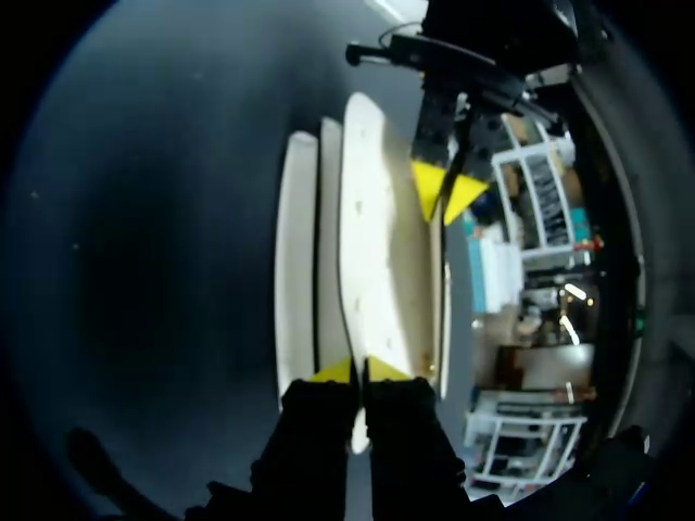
camera to point (x=407, y=338) distance pls
I need it in millimeters. Answer in JSON.
Answer:
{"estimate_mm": 148}
In this image, is point (x=352, y=456) over 90 mm away from the camera? Answer in JSON.
Answer:
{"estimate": true}
Please tell me whether point (x=509, y=351) or point (x=528, y=153) is farther from the camera. Answer in JSON.
Answer:
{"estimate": "point (x=509, y=351)"}
Can you measure point (x=453, y=303) to point (x=528, y=153) in millimeters? Answer in JSON.
Answer:
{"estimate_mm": 2811}
what is distance of point (x=453, y=303) to the camera
I need it in millimeters. Answer in JSON.
Answer:
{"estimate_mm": 338}
How much distance separates the camera from point (x=388, y=353) in millimeters? Answer in JSON.
Answer:
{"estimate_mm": 129}
Quick sanity check: point (x=215, y=430) more than 200 mm out from the camera? Answer in JSON.
Answer:
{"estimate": false}
